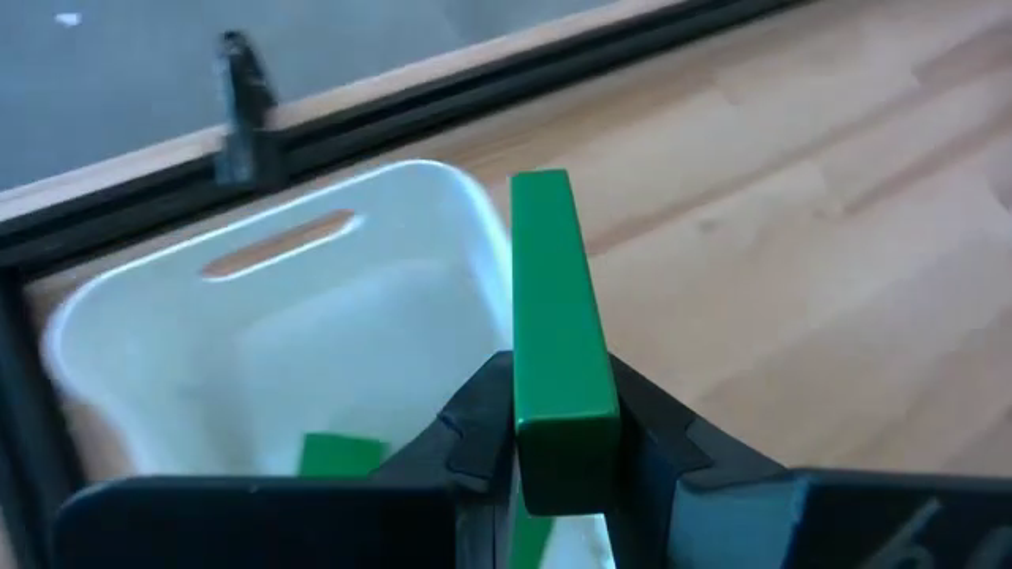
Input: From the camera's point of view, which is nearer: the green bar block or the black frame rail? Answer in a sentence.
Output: It's the green bar block.
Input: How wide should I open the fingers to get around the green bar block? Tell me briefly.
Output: Roughly 1.5 centimeters.
